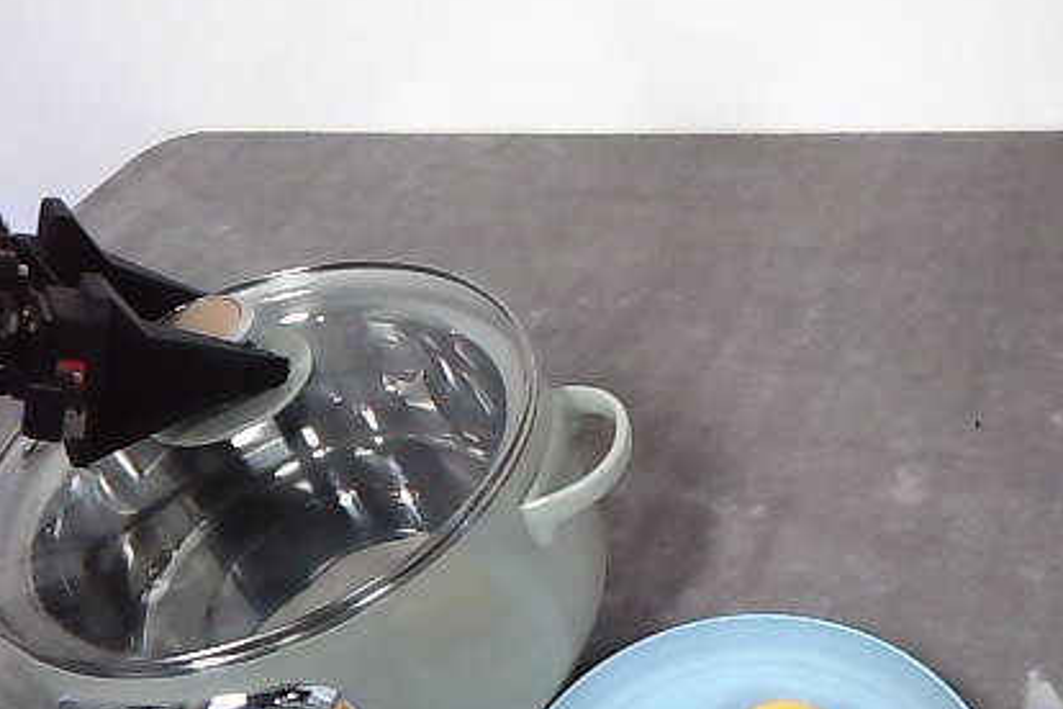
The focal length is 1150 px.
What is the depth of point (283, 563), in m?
0.567
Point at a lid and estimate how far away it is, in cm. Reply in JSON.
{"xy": [216, 540], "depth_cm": 55.4}
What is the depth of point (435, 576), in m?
0.415
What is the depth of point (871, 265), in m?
0.697
